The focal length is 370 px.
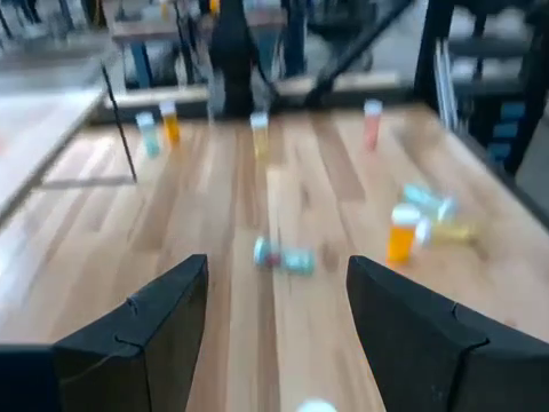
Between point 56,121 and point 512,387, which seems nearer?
point 512,387

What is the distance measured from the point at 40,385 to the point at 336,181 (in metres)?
0.518

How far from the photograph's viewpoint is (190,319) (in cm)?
8.1

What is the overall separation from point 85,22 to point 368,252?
5.705 metres

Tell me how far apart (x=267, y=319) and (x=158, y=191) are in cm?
27.9

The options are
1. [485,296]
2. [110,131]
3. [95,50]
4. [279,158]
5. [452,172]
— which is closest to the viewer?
[485,296]

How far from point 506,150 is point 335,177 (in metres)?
0.475

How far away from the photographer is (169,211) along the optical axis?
1.631ft

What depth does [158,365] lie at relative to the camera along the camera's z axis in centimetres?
6.1

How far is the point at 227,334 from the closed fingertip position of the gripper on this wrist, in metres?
0.256

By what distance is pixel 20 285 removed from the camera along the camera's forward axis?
39.5 centimetres

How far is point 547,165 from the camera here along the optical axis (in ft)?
7.049

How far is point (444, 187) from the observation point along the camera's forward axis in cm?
51.4

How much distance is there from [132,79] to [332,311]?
1933 millimetres

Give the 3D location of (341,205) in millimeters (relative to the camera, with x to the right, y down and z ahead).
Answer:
(86, -1, 491)

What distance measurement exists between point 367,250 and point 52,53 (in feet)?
17.309

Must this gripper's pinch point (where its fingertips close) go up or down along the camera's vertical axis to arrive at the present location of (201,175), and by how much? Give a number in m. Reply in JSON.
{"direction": "up", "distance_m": 0.067}

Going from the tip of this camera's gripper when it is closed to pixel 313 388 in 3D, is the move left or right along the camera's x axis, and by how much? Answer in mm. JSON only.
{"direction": "right", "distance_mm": 29}

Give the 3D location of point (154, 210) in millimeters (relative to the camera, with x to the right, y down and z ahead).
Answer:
(-165, 6, 501)

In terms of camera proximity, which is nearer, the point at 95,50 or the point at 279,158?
the point at 279,158

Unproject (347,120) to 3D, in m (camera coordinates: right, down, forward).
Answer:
(0.133, -0.157, 0.695)

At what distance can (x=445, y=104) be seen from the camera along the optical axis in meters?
0.671

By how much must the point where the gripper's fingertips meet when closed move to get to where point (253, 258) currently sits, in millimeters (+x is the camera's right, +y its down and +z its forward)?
(-27, 38, 301)

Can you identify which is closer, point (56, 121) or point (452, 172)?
point (56, 121)

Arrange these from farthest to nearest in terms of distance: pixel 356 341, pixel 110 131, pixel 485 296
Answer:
1. pixel 110 131
2. pixel 485 296
3. pixel 356 341

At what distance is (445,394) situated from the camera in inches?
2.57

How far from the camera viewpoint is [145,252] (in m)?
0.433
